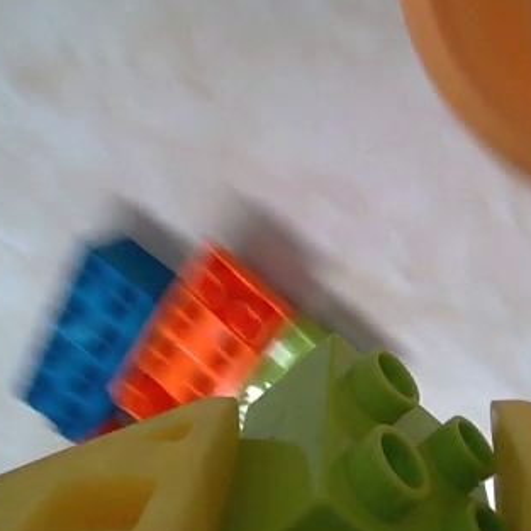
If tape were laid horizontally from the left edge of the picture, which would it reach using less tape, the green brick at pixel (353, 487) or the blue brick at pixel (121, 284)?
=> the blue brick
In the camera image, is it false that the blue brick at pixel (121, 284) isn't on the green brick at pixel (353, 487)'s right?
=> no
